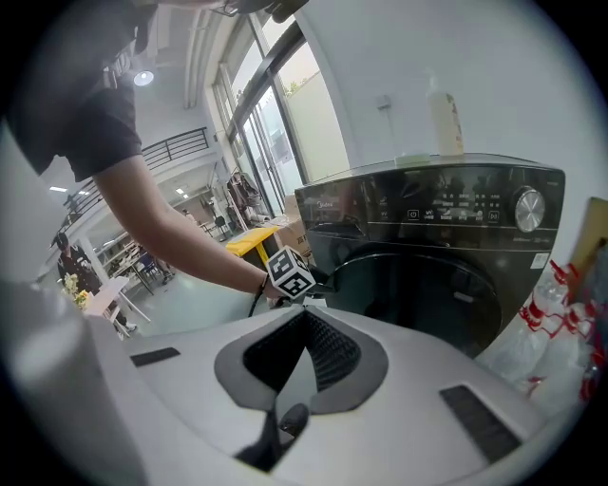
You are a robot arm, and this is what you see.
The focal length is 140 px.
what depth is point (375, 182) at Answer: It's roughly 23.6 cm from the lens.
